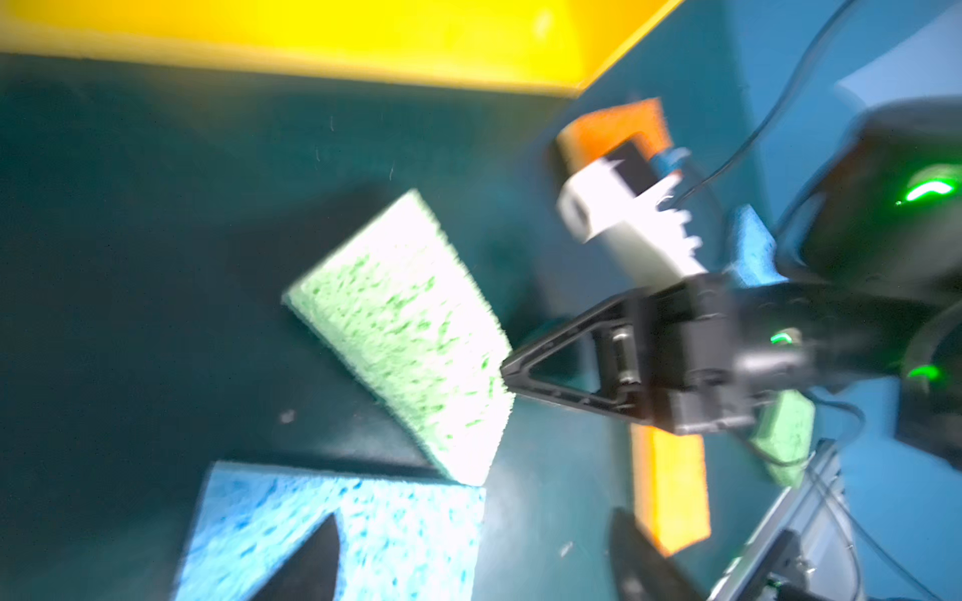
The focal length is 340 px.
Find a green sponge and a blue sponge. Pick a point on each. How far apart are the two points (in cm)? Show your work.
Green sponge: at (389, 299), depth ≈ 14.9 cm
Blue sponge: at (409, 527), depth ≈ 16.3 cm
Offset across the image ≈ 10.2 cm
Depth offset = 16.3 - 14.9 = 1.4 cm
Total distance = √(offset across the image² + depth offset²) = √(10.2² + 1.4²) = 10.3 cm
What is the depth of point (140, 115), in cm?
13.3
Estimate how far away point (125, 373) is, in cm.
12.4
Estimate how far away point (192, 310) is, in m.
0.136
